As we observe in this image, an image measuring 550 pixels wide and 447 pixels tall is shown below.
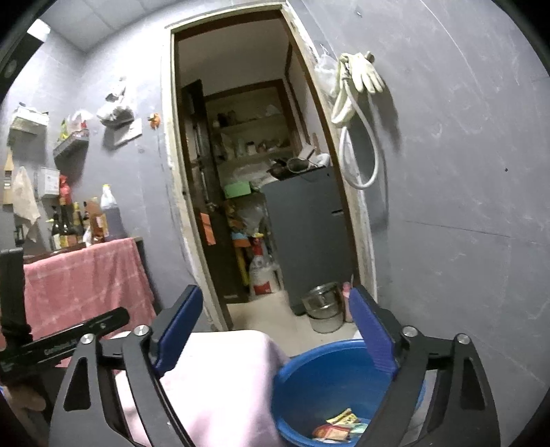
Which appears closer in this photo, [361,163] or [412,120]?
[412,120]

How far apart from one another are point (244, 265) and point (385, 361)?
1809mm

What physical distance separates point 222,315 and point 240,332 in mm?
571

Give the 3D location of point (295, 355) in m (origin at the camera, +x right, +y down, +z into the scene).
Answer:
(0.116, 0.634, 0.925)

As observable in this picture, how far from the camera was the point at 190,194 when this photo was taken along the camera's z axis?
872mm

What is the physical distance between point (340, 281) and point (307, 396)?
0.960 m

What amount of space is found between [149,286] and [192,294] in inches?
33.49

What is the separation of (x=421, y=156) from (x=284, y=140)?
5.777 feet

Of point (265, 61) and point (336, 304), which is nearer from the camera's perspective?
point (336, 304)

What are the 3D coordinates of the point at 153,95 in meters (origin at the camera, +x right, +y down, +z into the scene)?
(-0.579, -0.652, 0.755)

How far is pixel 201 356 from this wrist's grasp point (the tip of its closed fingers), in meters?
0.322

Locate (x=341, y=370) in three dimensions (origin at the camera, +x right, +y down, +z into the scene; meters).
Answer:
(0.153, 0.316, 0.377)

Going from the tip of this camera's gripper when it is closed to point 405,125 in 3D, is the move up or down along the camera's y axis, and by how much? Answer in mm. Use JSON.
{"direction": "up", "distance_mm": 374}

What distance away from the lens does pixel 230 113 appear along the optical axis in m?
2.013

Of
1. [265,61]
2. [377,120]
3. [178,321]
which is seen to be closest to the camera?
[178,321]

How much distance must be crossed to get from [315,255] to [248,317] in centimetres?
67.7

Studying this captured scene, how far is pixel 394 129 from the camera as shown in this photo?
59.1 cm

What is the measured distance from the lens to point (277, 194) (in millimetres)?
1198

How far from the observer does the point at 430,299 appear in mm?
572

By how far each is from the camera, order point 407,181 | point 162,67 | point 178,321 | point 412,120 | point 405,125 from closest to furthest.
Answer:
1. point 178,321
2. point 412,120
3. point 405,125
4. point 407,181
5. point 162,67

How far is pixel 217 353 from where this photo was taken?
34.2cm

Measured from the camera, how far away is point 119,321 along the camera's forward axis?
14.7 cm

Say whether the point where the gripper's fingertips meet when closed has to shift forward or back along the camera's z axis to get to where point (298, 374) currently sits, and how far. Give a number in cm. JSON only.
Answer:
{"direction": "forward", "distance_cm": 22.5}

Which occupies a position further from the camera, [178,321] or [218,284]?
[218,284]

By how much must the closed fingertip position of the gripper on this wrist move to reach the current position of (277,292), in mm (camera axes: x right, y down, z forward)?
(38, 505, 1643)

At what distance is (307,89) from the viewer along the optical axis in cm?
142.4

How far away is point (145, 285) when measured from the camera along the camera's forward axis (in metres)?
0.738
